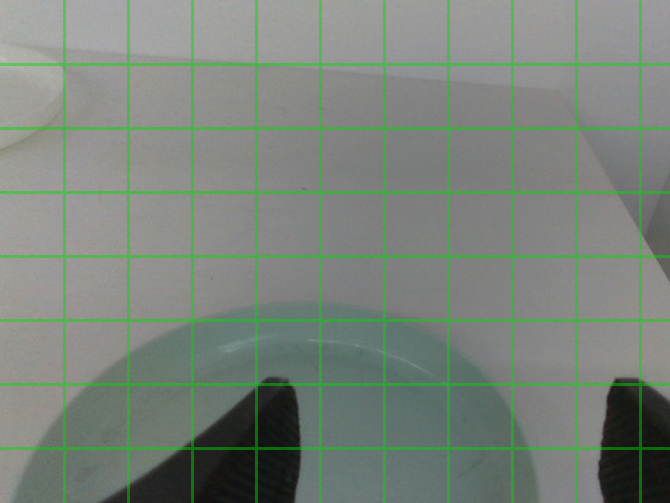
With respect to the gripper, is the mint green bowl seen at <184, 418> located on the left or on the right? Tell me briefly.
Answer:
Hmm, left.
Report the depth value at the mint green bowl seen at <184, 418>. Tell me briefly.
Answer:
That's 26.2 centimetres.
